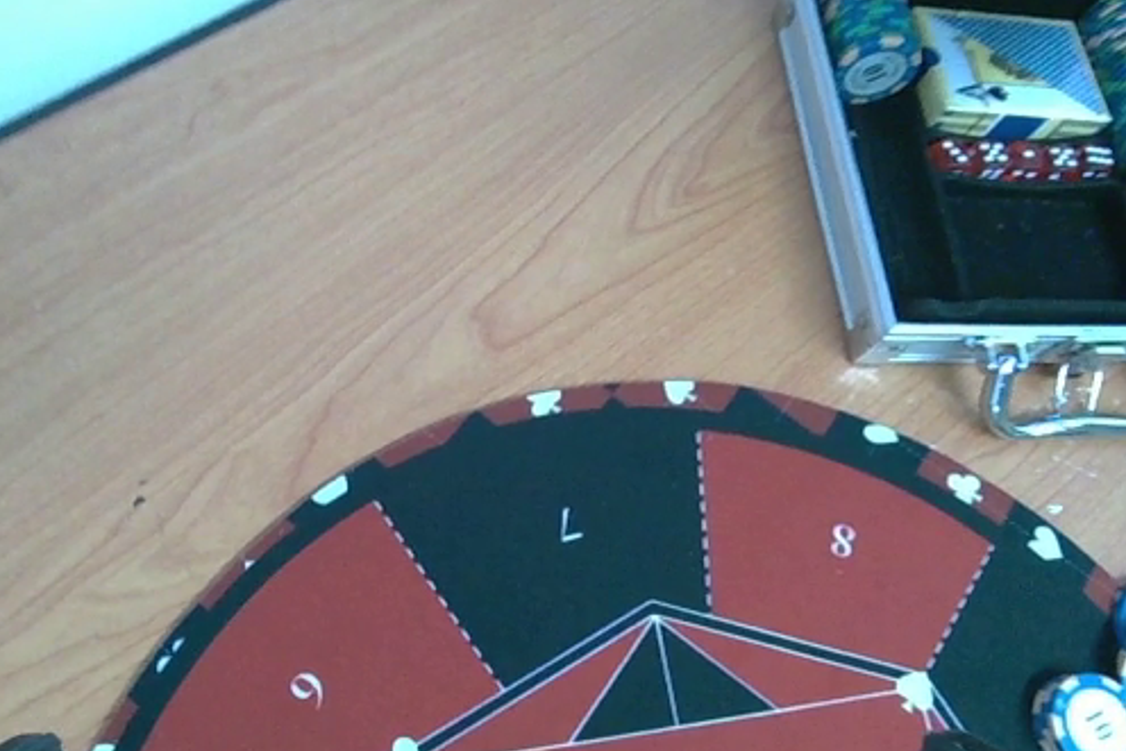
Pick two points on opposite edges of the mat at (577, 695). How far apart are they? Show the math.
True span ≈ 34.9 cm
Endpoints: (128, 695), (1027, 695)
Span in pixels = 1027 − 128 = 899 px
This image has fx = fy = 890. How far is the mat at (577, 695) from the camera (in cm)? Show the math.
Depth = focal length × true span / span in pixels = 890 × 34.9 / 899 = 34.6 cm
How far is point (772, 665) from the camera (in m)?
0.347
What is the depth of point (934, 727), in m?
0.346
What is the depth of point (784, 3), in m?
0.447
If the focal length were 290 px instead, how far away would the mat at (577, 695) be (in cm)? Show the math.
Depth = focal length × true span / span in pixels = 290 × 34.9 / 899 = 11.3 cm
